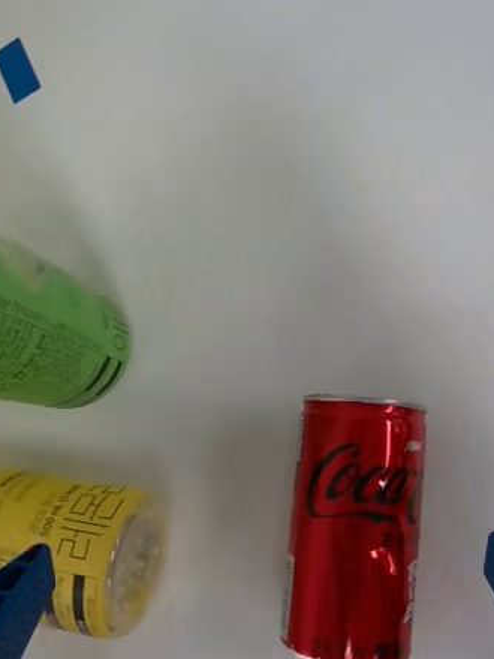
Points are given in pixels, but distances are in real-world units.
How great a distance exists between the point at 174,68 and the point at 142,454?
20.9 centimetres

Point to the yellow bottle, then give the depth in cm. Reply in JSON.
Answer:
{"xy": [81, 530], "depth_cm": 22.7}

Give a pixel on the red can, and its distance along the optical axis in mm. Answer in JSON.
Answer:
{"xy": [355, 535], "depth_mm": 210}

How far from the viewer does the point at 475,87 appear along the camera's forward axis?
0.291 metres

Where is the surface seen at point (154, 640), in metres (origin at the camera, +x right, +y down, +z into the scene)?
(-0.044, 0.149, 0.270)

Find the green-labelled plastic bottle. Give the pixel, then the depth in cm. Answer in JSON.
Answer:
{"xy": [11, 324], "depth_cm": 20.9}

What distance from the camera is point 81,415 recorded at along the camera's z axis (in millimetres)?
303

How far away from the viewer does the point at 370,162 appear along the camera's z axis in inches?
11.63

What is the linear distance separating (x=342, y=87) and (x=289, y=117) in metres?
0.030

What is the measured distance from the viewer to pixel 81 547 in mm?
223

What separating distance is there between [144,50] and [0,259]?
18.8 centimetres

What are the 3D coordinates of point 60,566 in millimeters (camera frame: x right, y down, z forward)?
(-72, 92, 222)

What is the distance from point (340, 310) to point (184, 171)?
0.370 feet

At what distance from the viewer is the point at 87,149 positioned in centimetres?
33.6

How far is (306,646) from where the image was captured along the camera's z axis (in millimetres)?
207

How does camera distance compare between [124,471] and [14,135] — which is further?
[14,135]

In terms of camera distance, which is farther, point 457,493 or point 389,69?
point 389,69

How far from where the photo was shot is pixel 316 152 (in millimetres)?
303

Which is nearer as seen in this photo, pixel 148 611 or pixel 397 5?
pixel 148 611

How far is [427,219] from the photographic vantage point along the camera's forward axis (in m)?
0.282
